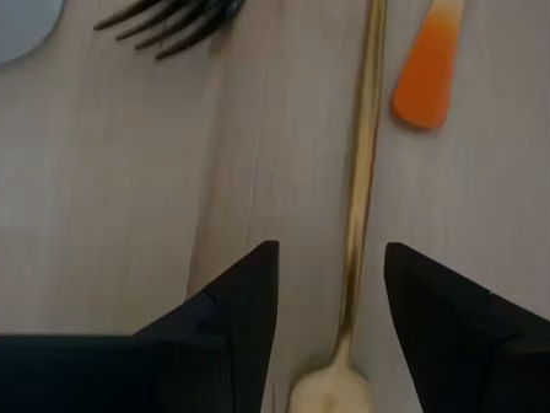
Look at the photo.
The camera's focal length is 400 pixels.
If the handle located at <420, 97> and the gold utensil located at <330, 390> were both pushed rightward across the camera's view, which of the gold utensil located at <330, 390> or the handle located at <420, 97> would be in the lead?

The handle

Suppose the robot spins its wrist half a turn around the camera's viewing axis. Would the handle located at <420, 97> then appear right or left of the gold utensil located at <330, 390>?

Left

